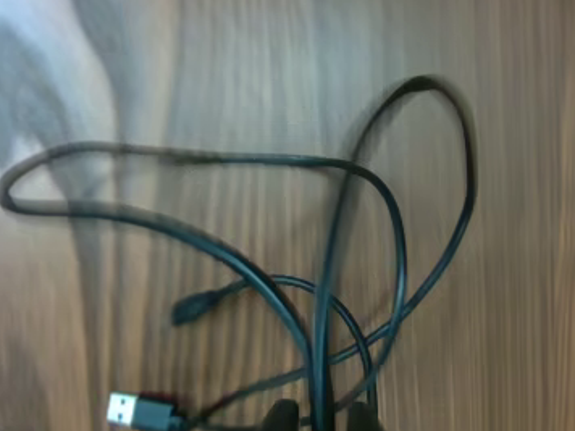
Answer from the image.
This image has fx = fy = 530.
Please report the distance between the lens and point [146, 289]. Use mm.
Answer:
231 mm
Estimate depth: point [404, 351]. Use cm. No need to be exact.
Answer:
23 cm
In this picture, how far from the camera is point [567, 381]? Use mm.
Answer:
237 mm
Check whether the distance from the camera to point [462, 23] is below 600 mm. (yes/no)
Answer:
Yes
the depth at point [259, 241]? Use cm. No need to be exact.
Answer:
23 cm
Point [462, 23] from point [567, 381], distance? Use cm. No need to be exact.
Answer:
17 cm
